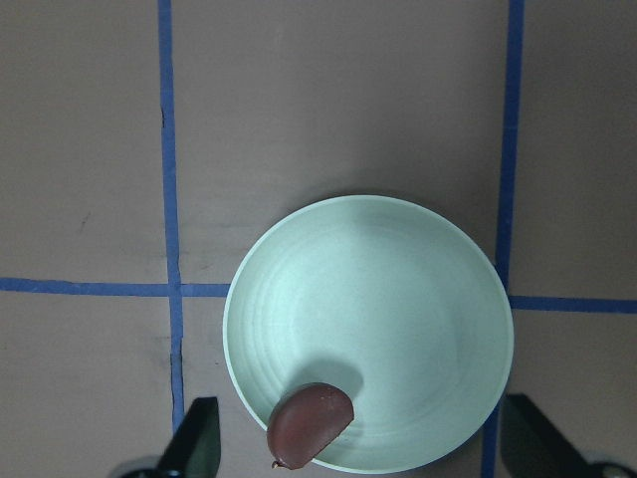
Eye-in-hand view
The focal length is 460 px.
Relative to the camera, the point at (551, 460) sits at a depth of eleven centimetres.
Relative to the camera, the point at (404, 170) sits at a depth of thirty-three centimetres.
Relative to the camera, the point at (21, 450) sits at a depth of thirty-nine centimetres.
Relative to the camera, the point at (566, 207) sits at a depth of thirty-two centimetres.
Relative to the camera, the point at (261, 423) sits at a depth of thirty-three centimetres.
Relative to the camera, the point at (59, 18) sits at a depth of thirty-four centimetres.
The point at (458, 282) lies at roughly thirty-two centimetres from the camera.
